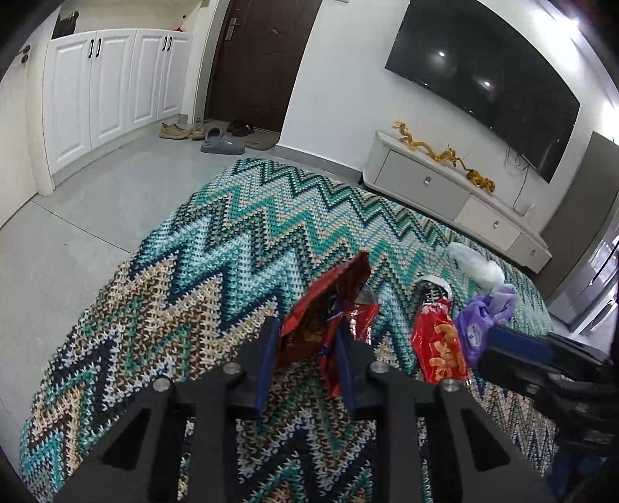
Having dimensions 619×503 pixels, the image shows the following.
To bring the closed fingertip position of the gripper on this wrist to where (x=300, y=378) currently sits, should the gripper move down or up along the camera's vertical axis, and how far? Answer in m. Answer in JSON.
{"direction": "down", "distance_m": 0.031}

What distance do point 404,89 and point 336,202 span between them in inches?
53.92

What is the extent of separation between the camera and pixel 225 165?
4.248 ft

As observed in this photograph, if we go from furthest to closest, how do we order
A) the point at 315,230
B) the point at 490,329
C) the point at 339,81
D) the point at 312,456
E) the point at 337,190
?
the point at 339,81 → the point at 337,190 → the point at 315,230 → the point at 490,329 → the point at 312,456

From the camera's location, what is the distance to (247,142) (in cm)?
161.3

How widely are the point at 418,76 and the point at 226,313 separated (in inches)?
60.66

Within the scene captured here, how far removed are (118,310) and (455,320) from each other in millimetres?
256

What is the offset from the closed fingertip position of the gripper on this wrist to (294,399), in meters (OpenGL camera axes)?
(-0.006, -0.040, 0.018)

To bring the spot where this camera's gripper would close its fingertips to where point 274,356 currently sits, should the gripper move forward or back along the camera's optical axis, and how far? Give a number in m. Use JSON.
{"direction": "back", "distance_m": 0.029}

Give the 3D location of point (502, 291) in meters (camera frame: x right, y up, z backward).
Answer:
(0.176, -0.028, -0.157)

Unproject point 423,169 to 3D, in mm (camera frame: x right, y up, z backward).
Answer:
(654, 508, -1136)

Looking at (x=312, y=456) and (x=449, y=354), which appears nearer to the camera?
(x=312, y=456)

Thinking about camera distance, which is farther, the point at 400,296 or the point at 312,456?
the point at 400,296

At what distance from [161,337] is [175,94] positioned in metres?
2.321

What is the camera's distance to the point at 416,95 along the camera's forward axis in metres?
1.069

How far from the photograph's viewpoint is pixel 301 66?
3.625 feet

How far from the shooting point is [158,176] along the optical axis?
1.063 m

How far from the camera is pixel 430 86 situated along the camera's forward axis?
976 millimetres

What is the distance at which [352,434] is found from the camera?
10.3cm

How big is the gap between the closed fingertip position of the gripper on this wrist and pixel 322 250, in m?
0.088

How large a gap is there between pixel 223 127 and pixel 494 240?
2345 mm

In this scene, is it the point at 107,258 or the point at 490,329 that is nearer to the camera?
the point at 490,329

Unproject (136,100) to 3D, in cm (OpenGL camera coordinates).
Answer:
(-123.7, 117.2, -109.9)

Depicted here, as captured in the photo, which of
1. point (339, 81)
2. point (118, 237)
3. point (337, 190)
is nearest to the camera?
point (337, 190)

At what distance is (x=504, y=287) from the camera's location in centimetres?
15.9

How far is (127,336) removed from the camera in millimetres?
104

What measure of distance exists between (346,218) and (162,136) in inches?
73.94
